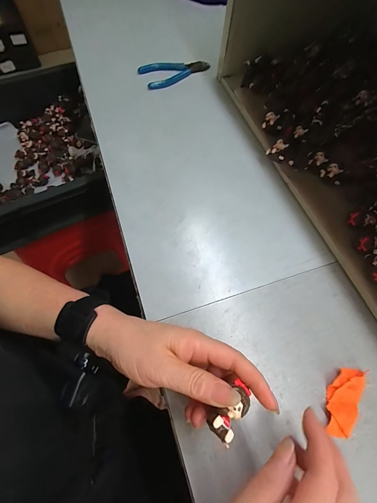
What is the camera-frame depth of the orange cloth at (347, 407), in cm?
26.0
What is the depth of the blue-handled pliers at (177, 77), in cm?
46.1
